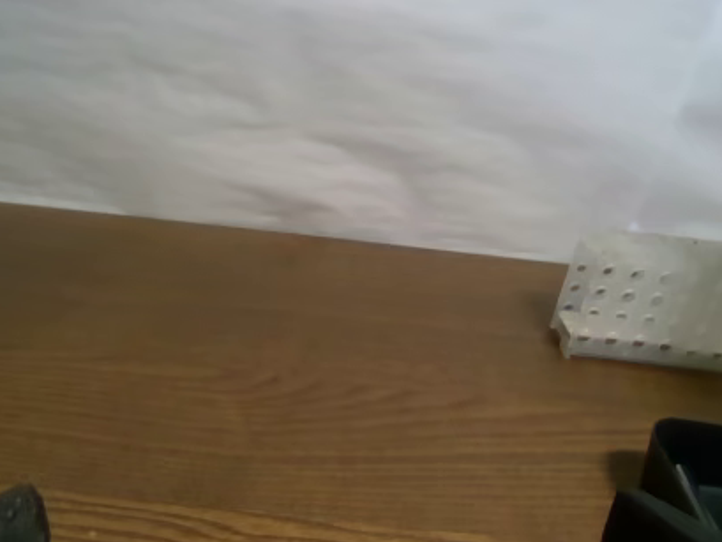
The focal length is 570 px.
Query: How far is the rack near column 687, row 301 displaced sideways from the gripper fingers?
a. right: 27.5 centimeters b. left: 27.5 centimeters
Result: a
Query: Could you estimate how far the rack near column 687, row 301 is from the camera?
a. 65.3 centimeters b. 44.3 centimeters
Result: b
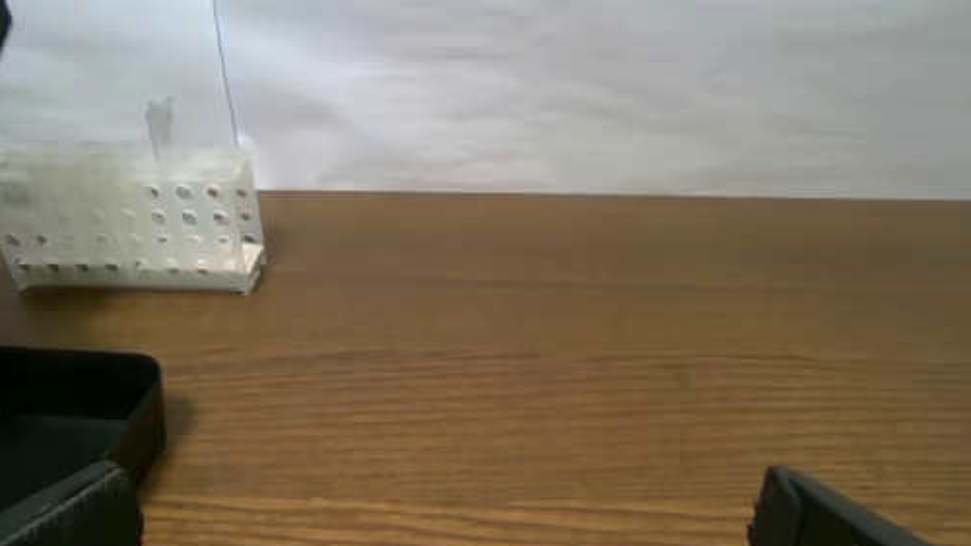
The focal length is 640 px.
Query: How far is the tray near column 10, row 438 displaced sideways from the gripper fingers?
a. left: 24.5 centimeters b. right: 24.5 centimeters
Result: a
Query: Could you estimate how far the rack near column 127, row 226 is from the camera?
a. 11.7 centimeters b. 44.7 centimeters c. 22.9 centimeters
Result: b
